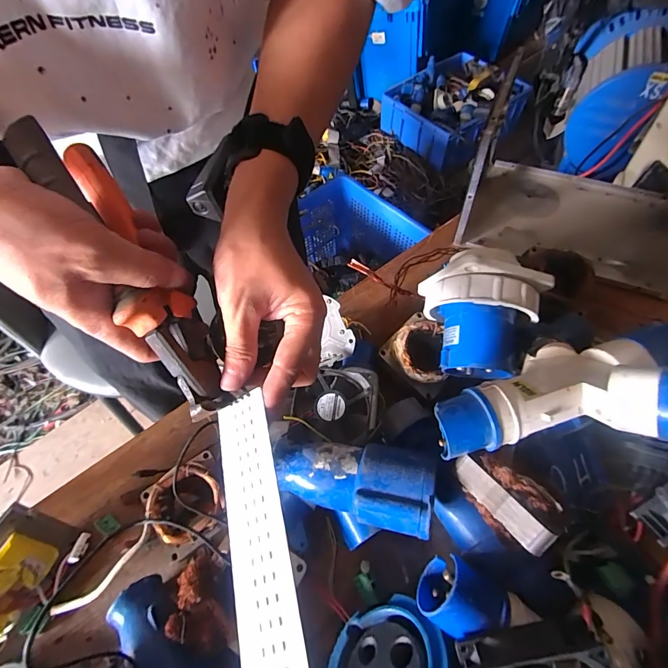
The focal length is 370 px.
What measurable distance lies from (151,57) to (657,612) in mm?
489

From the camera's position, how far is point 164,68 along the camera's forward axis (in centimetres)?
24.8

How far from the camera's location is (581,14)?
1.201 meters

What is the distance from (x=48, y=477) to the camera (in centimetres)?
109.3

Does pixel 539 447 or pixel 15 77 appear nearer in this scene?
pixel 15 77

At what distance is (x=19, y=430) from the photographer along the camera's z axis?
3.974ft

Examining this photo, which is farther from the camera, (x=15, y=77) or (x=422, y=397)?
(x=422, y=397)

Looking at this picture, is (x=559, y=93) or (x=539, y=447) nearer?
(x=539, y=447)

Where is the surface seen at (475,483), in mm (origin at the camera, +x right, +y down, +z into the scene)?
(110, 115, 283)

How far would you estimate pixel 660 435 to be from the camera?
0.246 meters

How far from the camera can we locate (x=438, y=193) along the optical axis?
1.590m

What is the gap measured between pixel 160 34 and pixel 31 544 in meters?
0.425

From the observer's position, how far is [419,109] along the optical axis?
1649 millimetres

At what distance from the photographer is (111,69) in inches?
9.44

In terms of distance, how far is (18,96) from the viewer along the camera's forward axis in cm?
21.3

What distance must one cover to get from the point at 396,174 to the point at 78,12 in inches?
62.17

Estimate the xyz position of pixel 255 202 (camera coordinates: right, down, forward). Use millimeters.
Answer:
(-50, -84, 233)

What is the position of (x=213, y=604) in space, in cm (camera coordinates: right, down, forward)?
(-10.0, 22.5, 30.5)

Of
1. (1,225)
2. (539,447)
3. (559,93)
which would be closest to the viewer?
(1,225)

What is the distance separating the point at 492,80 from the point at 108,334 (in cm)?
193.9

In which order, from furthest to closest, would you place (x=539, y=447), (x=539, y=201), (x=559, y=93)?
1. (x=559, y=93)
2. (x=539, y=201)
3. (x=539, y=447)

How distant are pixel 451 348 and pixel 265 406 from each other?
0.208 metres

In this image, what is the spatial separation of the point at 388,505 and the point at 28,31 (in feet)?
1.217
